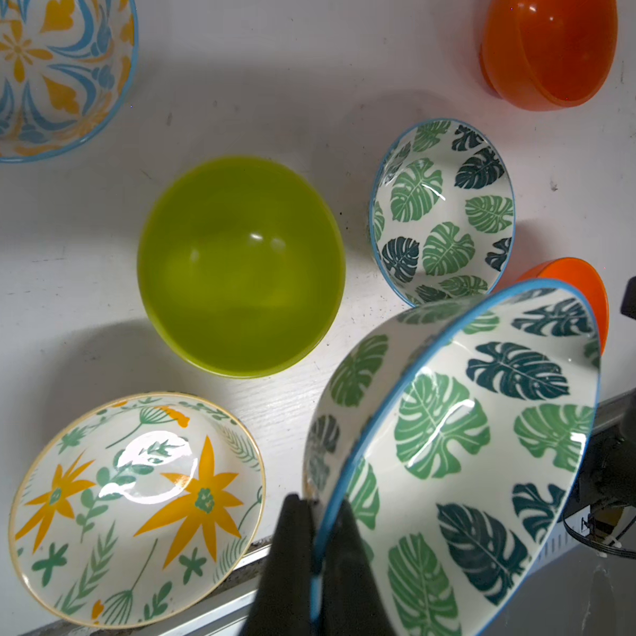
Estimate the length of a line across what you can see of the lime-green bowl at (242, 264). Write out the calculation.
Physical size: about 10.8 cm
Opposite edges: (174, 183), (309, 352)
Size in the image = sqrt((309 - 174)^2 + (352 - 183)^2) = 216 px
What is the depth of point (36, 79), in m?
0.191
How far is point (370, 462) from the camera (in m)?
0.148
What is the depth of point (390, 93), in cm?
26.9
